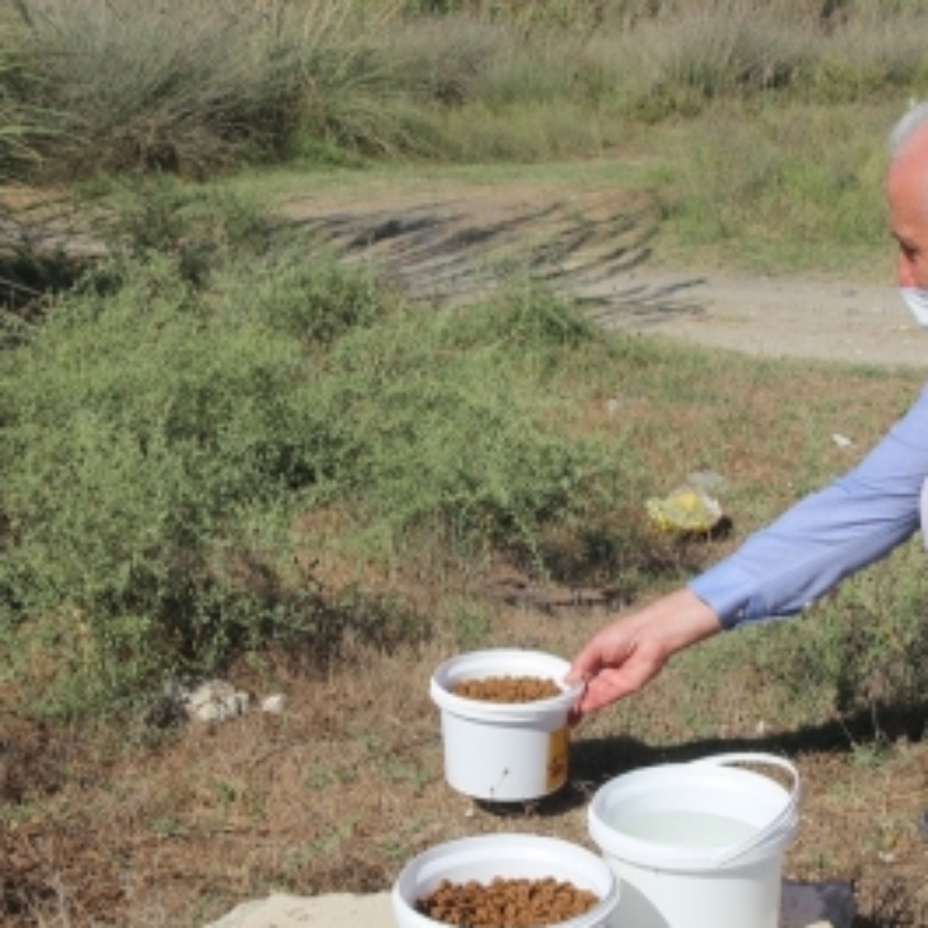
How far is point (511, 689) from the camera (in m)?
3.837
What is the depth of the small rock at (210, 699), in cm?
451.2
